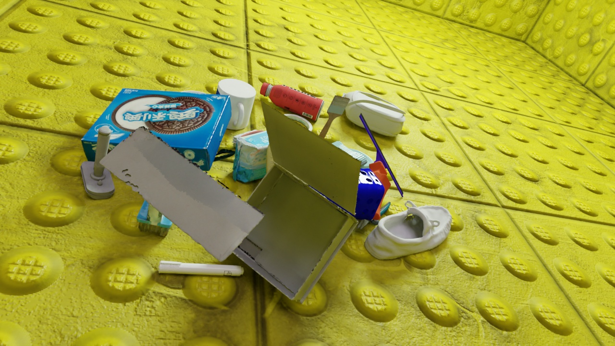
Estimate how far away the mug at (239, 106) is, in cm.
106.0
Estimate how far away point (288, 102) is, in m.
1.187
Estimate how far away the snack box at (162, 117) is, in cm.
87.6
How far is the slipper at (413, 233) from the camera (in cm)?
92.0
